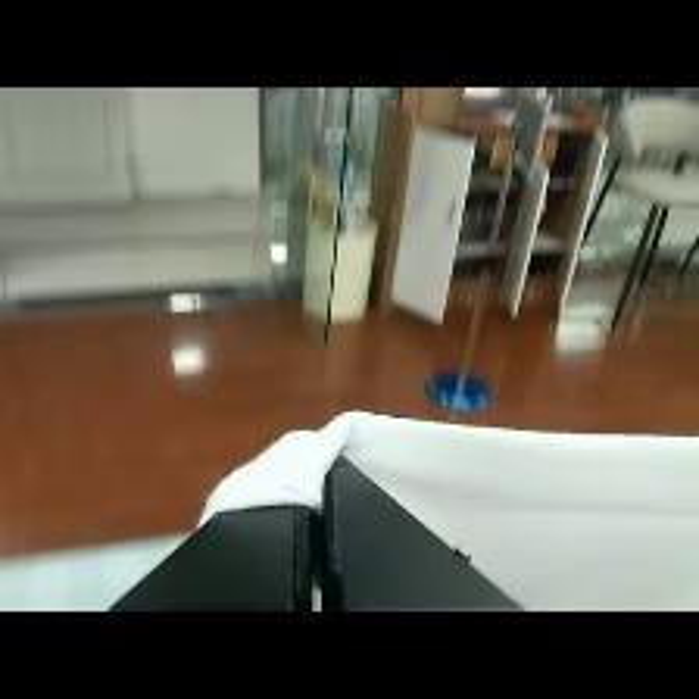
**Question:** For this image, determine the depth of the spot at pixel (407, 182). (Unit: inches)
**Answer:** 87.4 in

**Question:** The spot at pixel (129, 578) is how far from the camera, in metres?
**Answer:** 0.816 m

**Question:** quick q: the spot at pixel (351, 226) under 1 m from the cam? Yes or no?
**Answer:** no

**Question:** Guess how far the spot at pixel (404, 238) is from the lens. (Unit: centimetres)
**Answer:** 231.0 cm

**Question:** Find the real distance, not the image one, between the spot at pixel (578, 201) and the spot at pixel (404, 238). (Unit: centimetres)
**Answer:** 65.4 cm

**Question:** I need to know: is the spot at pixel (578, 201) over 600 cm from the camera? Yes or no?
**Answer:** no

